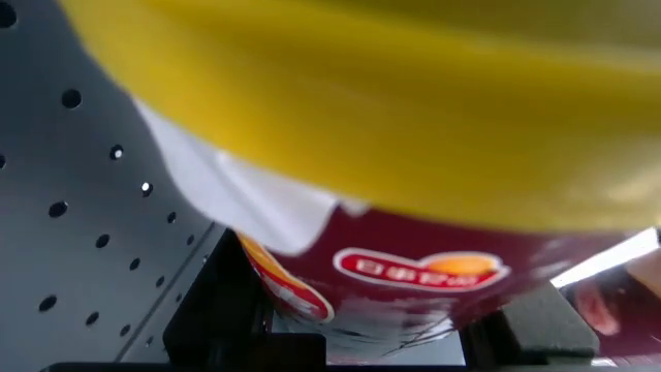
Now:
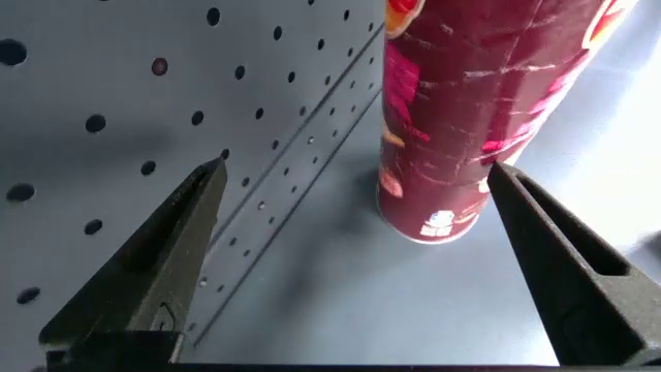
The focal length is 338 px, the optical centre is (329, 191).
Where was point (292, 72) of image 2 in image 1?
[172, 212]
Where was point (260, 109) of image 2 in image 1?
[135, 259]
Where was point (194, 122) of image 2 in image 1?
[43, 309]
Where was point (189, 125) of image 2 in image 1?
[34, 318]
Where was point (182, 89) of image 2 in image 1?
[19, 290]
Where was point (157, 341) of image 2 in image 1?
on the gripper
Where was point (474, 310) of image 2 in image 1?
out of view
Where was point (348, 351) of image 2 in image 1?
out of view
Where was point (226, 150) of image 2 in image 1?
[93, 314]
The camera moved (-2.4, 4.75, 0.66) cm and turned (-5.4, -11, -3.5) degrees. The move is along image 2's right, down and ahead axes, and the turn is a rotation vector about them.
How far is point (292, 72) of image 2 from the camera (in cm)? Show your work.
Match in image 1: (172, 212)
Lens distortion: small
Without the rotation = (172, 212) rotated by (5.4, 11, 3.5) degrees = (245, 173)
Parallax in y = 173 − 72 = 101 px
Pixels from centre = 173 − 191 = -18 px
Depth = (focal length × move down − pixels from centre × move ahead) ÷ parallax = (338 × 4.75 − (-18) × 0.66) ÷ 101 = (1605.5 − (-11.88)) ÷ 101 = 1617.38 ÷ 101 = 16.0 cm
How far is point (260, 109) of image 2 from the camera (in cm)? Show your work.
Match in image 1: (135, 259)
Lens distortion: small
Without the rotation = (135, 259) rotated by (5.4, 11, 3.5) degrees = (213, 213)
Parallax in y = 213 − 109 = 104 px
Pixels from centre = 213 − 191 = 22 px
Depth = (focal length × move down − pixels from centre × move ahead) ÷ parallax = (338 × 4.75 − 22 × 0.66) ÷ 104 = (1605.5 − 14.52) ÷ 104 = 1590.98 ÷ 104 = 15.3 cm
